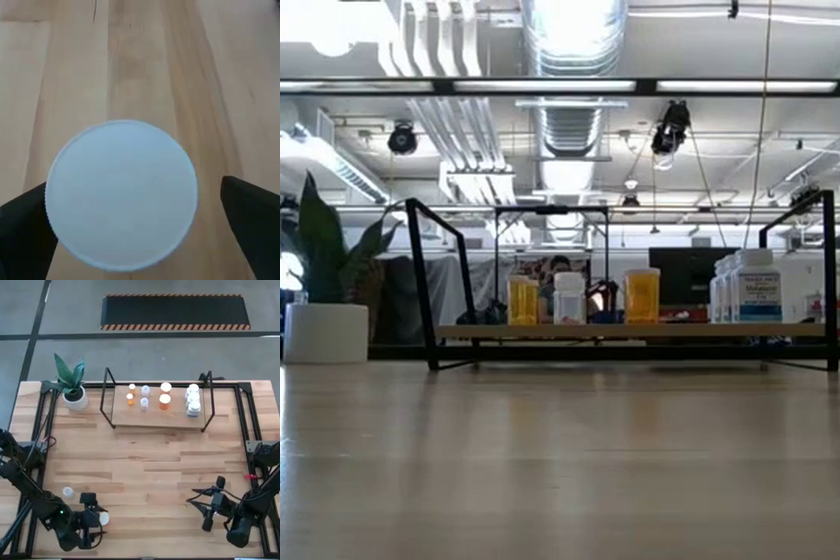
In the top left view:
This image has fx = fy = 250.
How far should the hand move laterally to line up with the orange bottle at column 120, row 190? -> Left: 1.1 centimeters.
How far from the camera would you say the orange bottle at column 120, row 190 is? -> 7.4 centimeters.
